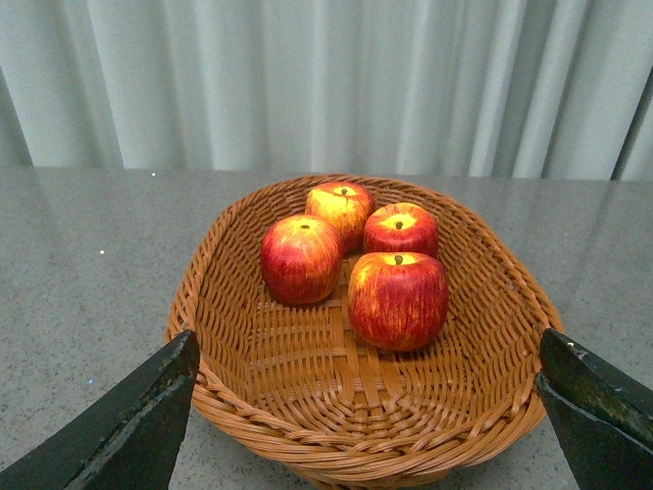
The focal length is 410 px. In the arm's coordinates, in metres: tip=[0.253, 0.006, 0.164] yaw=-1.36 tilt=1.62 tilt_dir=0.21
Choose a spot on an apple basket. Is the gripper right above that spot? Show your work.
Apple basket: pixel (357, 415)
Spot straight below the gripper: below the picture
Error right in the picture ≈ 0.013 m
Error up in the picture ≈ 0.093 m
Picture right, in the arm's axes = (cos(yaw), sin(yaw)) = (cos(-1.36), sin(-1.36)) = (0.209, -0.978)
Picture up, in the arm's axes = (-sin(yaw), cos(yaw)) = (0.978, 0.209)
Move = error right · picture right + error up · picture up = 0.013 · (0.209, -0.978) + 0.093 · (0.978, 0.209) = (0.094, 0.007) m
Goal = tip + move = (0.253, 0.006) + (0.094, 0.007) = (0.347, 0.013) m
Length of the move = √(0.094² + 0.007²) = 0.094 m
Lined up (within 0.02 m)? 0.094 ≥ 0.02, so no
